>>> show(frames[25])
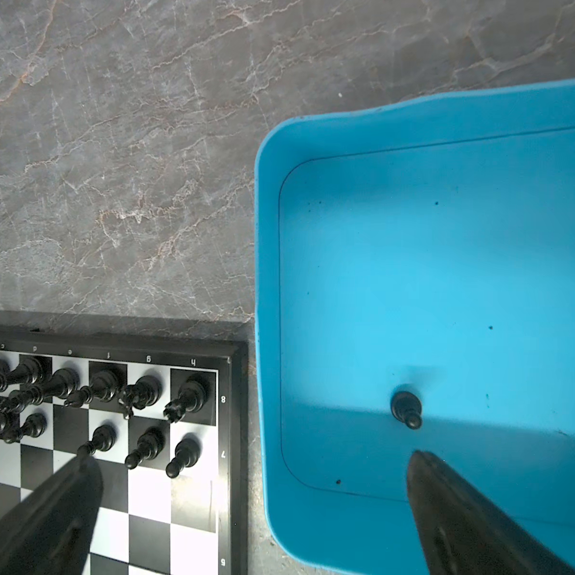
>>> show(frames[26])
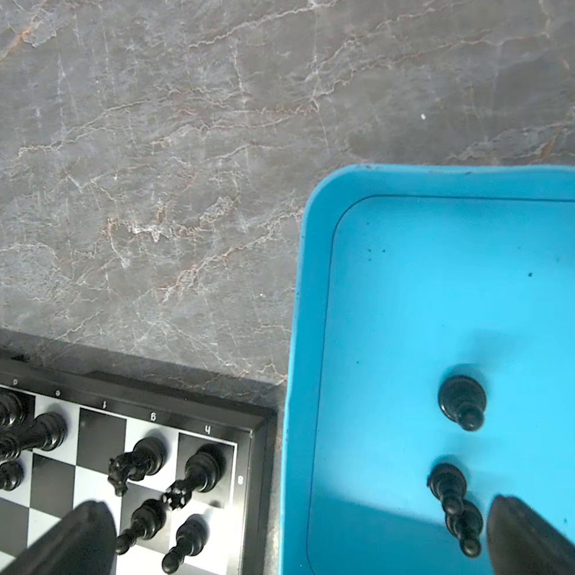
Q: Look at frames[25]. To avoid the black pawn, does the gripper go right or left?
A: Right
